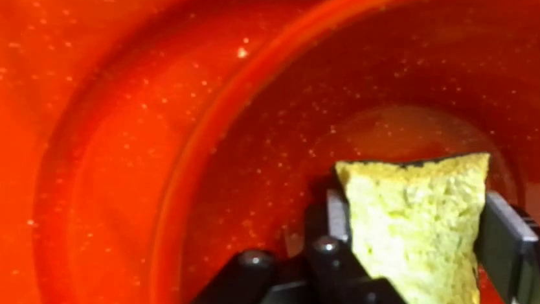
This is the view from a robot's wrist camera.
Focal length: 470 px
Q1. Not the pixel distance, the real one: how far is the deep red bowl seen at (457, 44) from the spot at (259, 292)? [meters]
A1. ~0.089 m

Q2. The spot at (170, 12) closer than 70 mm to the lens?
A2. no

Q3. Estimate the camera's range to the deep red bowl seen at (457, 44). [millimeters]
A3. Somewhere near 134 mm.

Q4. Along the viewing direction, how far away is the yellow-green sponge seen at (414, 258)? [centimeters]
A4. The camera is 14.7 cm from the yellow-green sponge seen at (414, 258).

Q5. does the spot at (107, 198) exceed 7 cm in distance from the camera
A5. yes

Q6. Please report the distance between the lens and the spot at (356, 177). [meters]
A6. That's 0.148 m.

